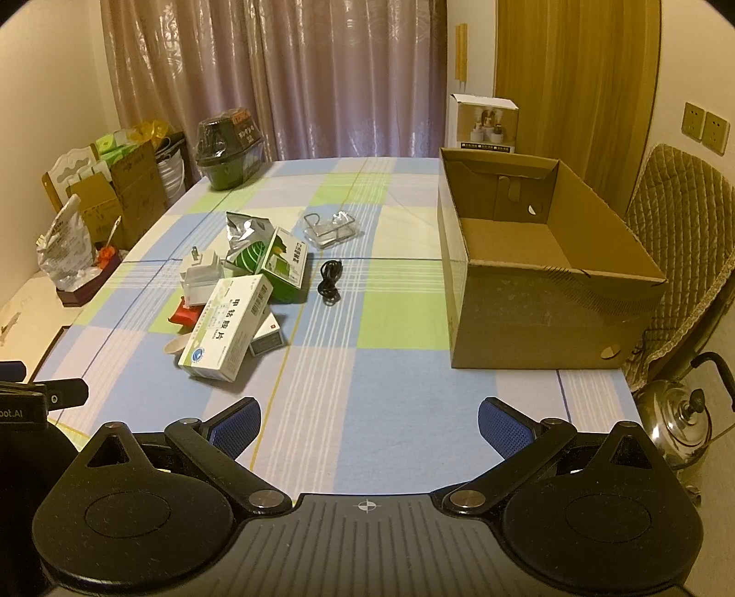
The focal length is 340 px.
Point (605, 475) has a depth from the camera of 2.2 in.
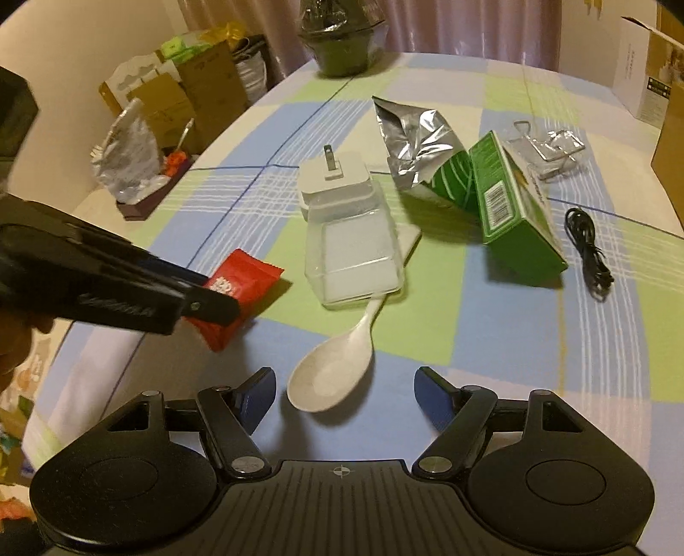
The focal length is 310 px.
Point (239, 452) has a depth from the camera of 2.4 in.
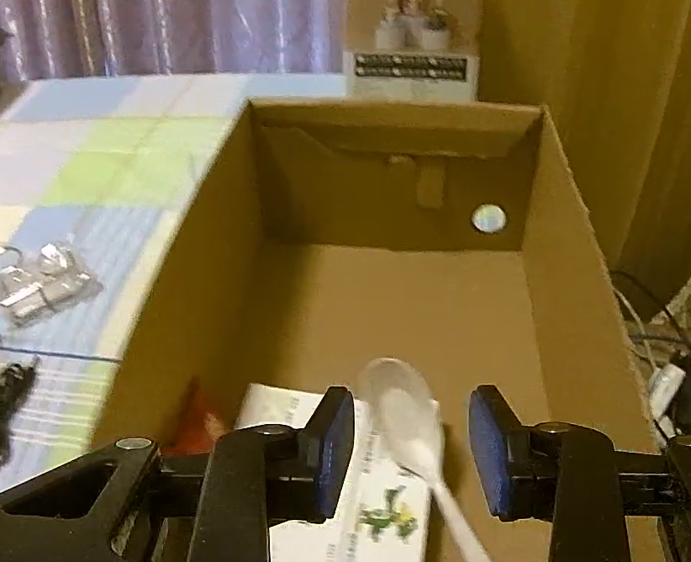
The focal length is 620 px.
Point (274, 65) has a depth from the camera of 65.1 in.
